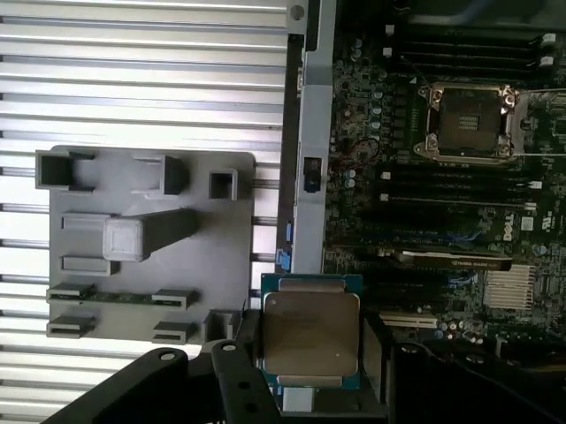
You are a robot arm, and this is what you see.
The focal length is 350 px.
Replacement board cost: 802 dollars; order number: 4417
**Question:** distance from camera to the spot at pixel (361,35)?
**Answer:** 336 mm.

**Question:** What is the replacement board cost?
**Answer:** 802 dollars

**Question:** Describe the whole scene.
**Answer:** A dark gripper holds a square processor with a metal top at the bottom of the view. On the right is an open computer case with a motherboard, and on the left a grey holder with several raised slots rests on a slatted metal surface.

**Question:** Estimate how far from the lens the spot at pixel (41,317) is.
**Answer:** 389 mm.

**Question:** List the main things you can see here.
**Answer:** Gripper, processor, motherboard, metal case wall, grey holder, slatted metal surface

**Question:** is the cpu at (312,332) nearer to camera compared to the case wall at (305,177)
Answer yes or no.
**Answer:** Yes.

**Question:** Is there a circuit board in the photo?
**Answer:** Yes, there is.

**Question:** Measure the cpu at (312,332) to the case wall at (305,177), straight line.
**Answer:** 85 mm.

